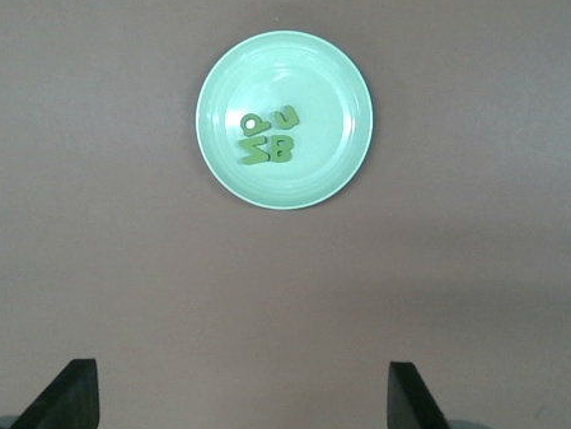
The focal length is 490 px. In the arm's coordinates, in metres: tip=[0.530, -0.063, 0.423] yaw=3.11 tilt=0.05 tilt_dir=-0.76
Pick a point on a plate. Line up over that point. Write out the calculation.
Plate: at (285, 101)
Where the gripper would land: (280, 235)
Offset right in the picture ≈ 0.009 m
Offset up in the picture ≈ 0.158 m
Picture right, in the arm's axes = (cos(yaw), sin(yaw)) = (cos(3.11), sin(3.11)) = (-1.000, 0.032)
Picture up, in the arm's axes = (-sin(yaw), cos(yaw)) = (-0.032, -1.000)
Move = offset right · picture right + offset up · picture up = 0.009 · (-1.000, 0.032) + 0.158 · (-0.032, -1.000) = (-0.014, -0.158) m
New position = tip + move = (0.530, -0.063) + (-0.014, -0.158) = (0.516, -0.221) m
Length of the move = √((-0.014)² + (-0.158)²) = 0.159 m
Lined up to begin with (within 0.02 m)? 0.159 ≥ 0.02, so no
